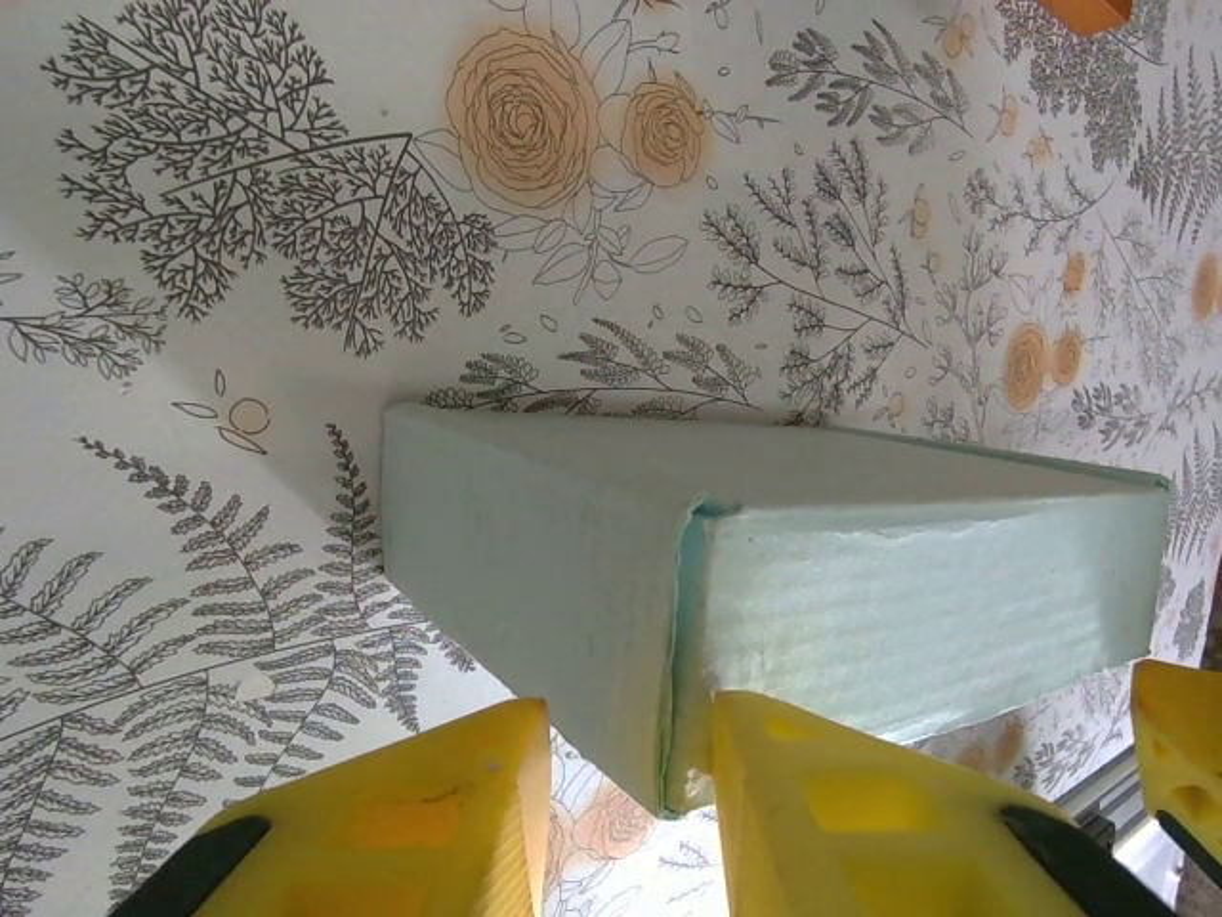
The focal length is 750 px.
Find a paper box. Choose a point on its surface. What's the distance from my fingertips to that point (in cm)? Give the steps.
Where the fingertips would meet: at (631, 732), depth ≈ 9.4 cm
Paper box: at (634, 568), depth ≈ 9.5 cm
Ahead = object depth - fingertip depth = 9.5 - 9.4 = 0.1 cm
Right of the fingertips ≈ 0.0 cm
Down from the fingertips ≈ -2.1 cm
Distance = sqrt(ahead^2 + right^2 + down^2) = sqrt(0.1^2 + 0.0^2 + (-2.1)^2) = 2.1 cm
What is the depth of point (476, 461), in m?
0.129
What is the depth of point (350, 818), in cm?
6.9
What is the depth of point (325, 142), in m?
0.148
